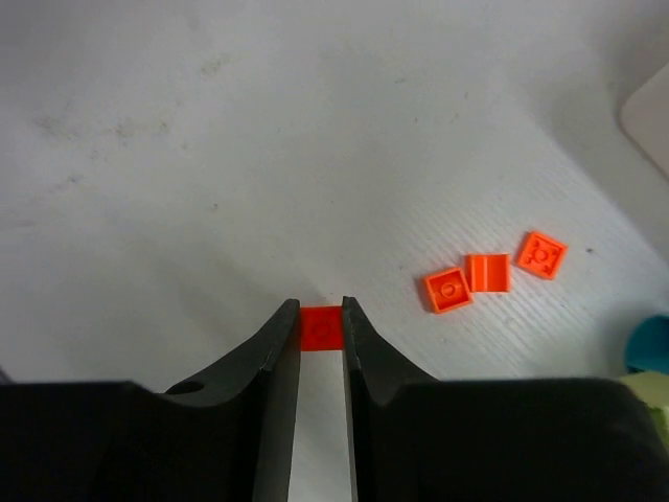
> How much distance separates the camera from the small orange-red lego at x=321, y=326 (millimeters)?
Depth: 147 millimeters.
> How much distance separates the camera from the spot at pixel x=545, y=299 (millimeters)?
Depth: 173 millimeters.
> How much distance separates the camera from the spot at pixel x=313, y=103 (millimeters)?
Depth: 182 millimeters.
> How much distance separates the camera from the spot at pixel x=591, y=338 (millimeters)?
Depth: 172 millimeters.
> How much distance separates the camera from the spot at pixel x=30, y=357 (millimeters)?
Depth: 179 millimeters.
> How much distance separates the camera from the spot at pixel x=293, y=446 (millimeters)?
Depth: 173 millimeters.
